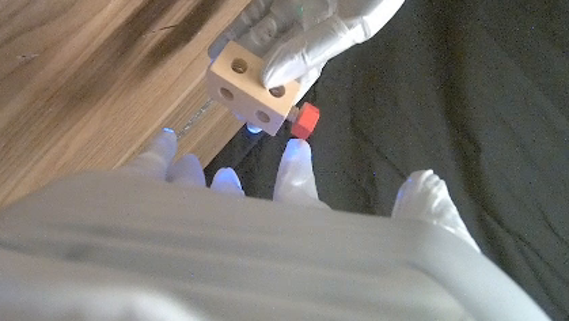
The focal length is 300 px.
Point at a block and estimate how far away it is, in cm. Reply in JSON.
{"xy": [247, 87], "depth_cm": 22.2}
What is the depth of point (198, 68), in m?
0.373
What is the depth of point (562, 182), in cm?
70.8
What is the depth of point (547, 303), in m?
0.678
